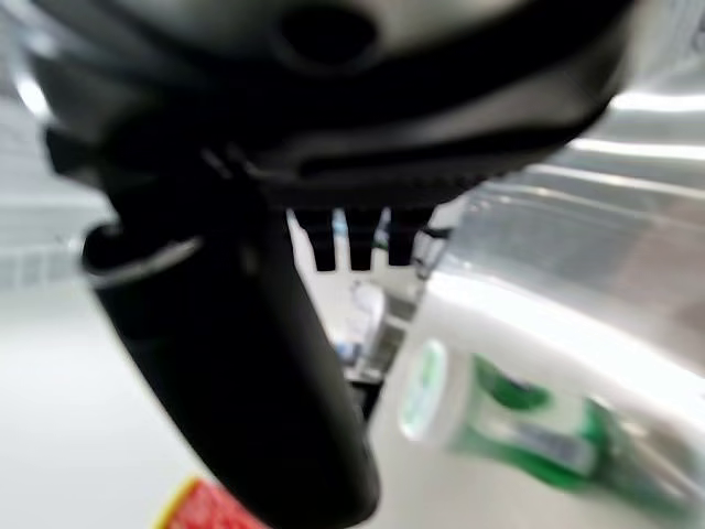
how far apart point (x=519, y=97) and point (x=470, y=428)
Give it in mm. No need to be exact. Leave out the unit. 149
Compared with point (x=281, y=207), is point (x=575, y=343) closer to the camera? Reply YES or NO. NO
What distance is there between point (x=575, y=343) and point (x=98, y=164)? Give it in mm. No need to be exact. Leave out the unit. 280
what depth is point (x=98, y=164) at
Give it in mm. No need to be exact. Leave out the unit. 51
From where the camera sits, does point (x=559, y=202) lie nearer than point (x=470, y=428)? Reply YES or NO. NO
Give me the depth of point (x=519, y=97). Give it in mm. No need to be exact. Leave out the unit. 46
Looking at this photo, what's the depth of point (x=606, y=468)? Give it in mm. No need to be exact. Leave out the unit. 150
